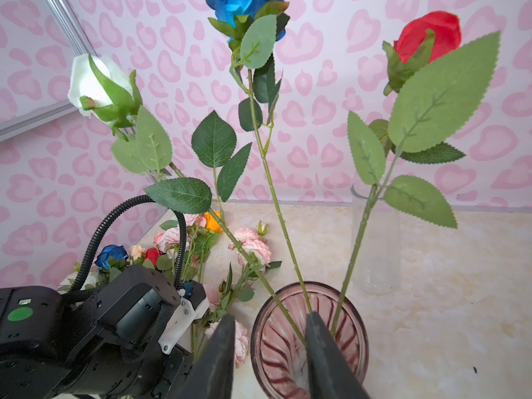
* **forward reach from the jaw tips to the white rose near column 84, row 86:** 0.144 m
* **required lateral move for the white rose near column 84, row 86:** left
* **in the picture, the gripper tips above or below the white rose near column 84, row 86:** below
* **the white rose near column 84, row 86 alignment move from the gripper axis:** 0.148 m left, then 0.077 m up
